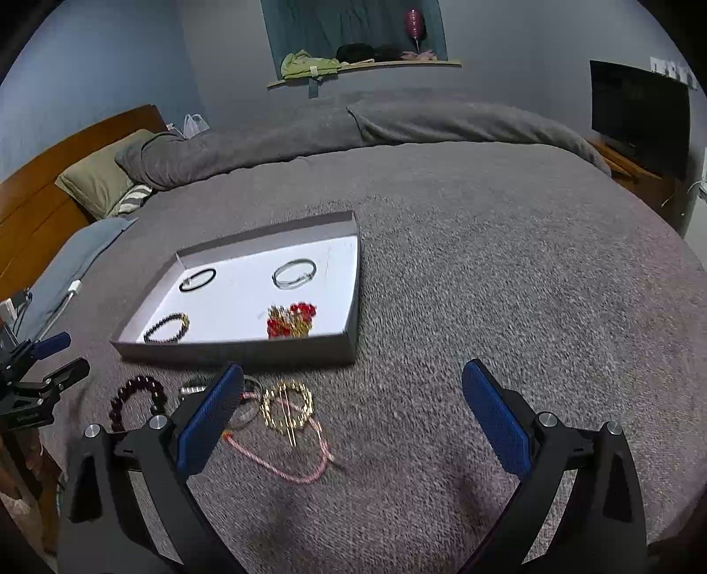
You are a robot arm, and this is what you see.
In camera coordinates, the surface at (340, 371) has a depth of 0.191m.
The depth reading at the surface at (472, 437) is 0.143m.
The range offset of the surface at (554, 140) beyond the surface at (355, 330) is 0.341m.
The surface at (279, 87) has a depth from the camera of 1.767m.
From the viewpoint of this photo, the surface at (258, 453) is 0.156m away.
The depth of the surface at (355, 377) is 0.186m.
